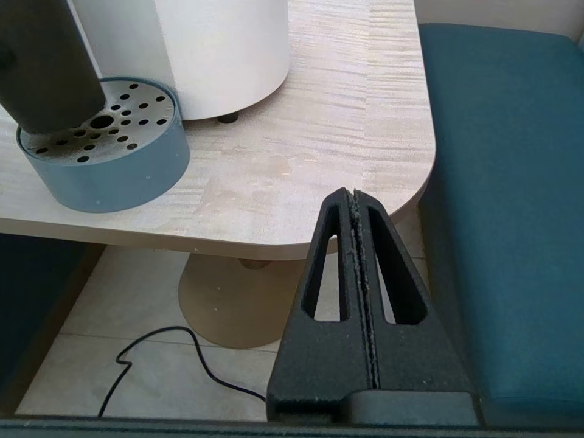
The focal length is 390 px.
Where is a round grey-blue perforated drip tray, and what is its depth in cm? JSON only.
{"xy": [111, 162], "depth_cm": 27.0}
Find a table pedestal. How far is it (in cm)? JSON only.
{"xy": [235, 297], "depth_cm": 107.4}
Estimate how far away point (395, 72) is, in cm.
42.7
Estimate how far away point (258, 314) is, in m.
1.04
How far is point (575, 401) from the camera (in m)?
0.49
